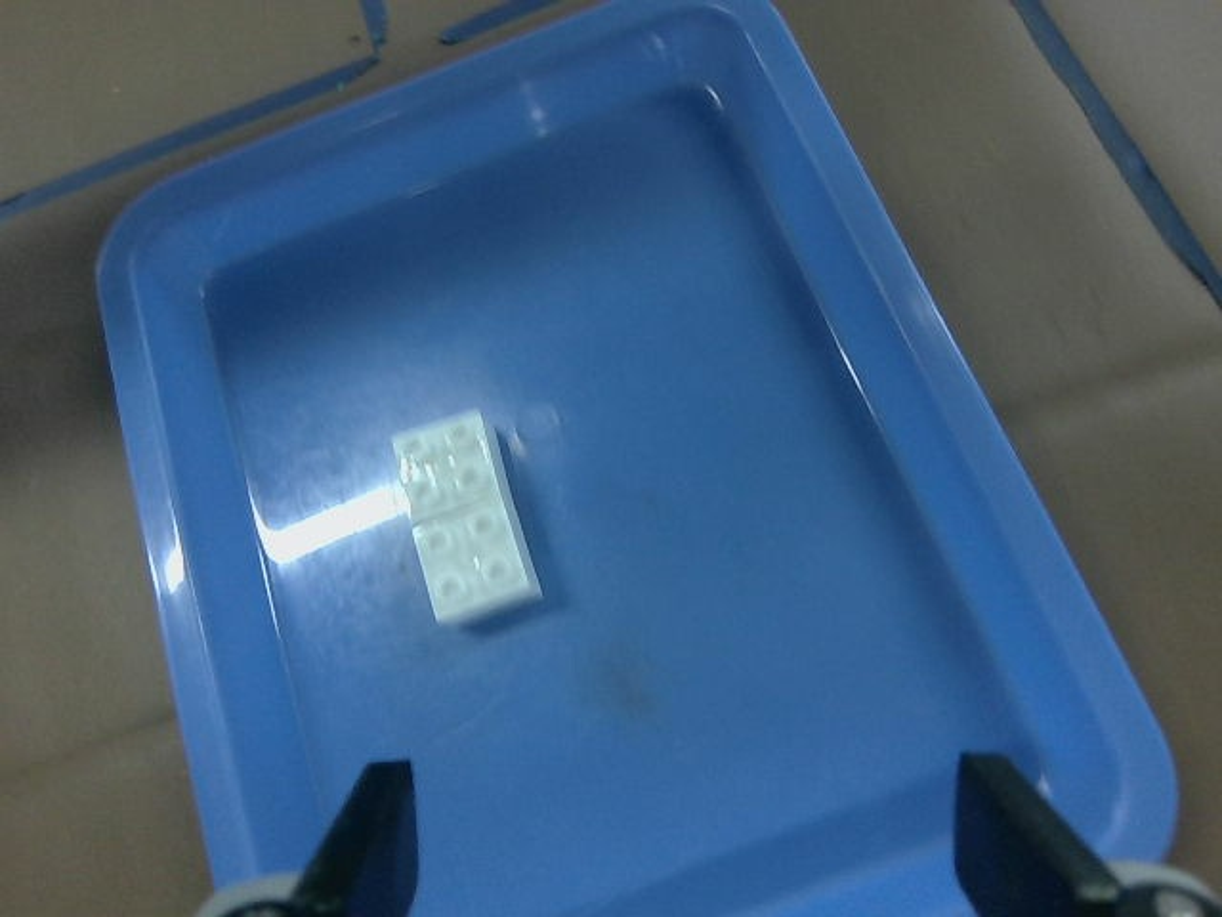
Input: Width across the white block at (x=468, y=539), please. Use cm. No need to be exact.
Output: The white block at (x=468, y=539): about 3 cm.
